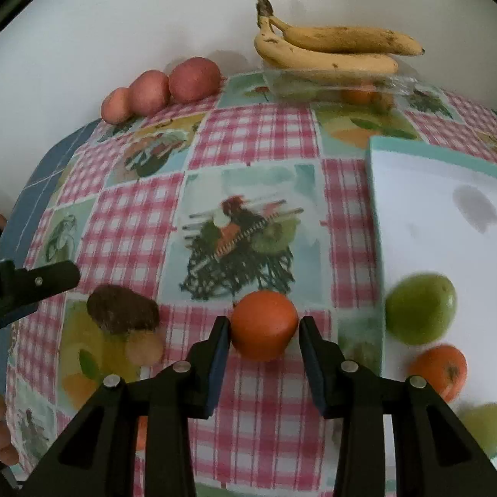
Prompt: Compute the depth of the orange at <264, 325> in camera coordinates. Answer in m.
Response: Seen from the camera, the orange at <264, 325> lies at a depth of 0.10 m.

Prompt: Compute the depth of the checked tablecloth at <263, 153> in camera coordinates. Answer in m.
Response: Seen from the camera, the checked tablecloth at <263, 153> lies at a depth of 0.19 m.

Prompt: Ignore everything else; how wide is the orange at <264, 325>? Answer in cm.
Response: Width-wise, the orange at <264, 325> comes in at 3 cm.

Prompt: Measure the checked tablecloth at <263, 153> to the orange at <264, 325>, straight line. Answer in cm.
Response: Taking depth into account, the checked tablecloth at <263, 153> and the orange at <264, 325> are 16 cm apart.

